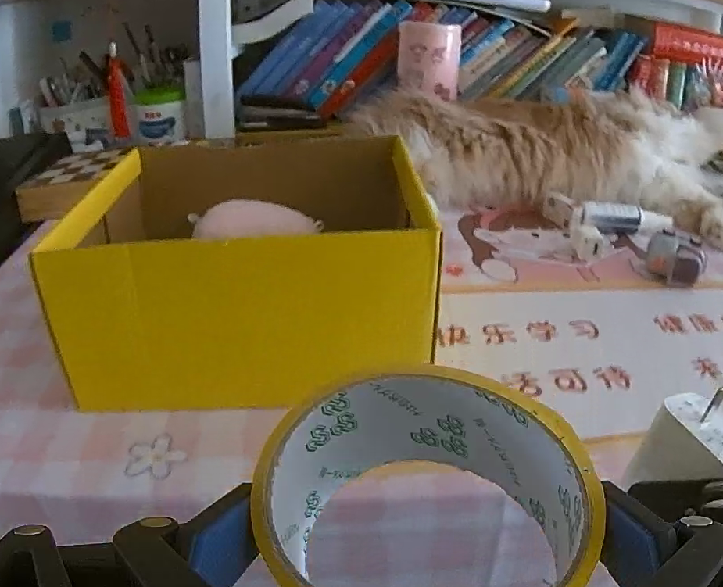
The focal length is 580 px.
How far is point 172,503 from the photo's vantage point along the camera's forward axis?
293 millimetres

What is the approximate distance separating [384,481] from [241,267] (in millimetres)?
138

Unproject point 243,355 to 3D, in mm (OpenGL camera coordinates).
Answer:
(-69, -35, -335)

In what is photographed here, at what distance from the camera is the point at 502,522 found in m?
0.306

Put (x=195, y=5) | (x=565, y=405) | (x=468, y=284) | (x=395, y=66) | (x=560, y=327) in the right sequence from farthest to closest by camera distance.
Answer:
(x=195, y=5), (x=395, y=66), (x=468, y=284), (x=560, y=327), (x=565, y=405)

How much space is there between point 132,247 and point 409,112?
439mm

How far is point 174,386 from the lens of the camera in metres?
0.345

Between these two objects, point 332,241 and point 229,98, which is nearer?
point 332,241

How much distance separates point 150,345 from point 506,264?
1.110 feet

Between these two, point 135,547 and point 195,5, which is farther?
point 195,5

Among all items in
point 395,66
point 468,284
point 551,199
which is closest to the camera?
point 468,284

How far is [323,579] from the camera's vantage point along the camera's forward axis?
327 millimetres

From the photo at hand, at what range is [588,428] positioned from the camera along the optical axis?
1.110 ft

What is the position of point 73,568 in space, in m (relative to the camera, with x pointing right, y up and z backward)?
(-0.049, -0.044, -0.081)

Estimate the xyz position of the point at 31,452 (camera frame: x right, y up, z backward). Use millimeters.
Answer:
(-213, -94, -319)

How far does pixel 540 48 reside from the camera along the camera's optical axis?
2.650 ft

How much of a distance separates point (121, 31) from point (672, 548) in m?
1.096

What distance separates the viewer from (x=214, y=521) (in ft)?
0.359

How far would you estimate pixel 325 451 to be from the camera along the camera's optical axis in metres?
0.158

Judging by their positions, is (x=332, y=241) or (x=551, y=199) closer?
(x=332, y=241)

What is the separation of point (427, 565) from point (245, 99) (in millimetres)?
695

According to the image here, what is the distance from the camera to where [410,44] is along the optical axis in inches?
29.15

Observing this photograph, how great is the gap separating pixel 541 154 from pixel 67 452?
1.821 feet
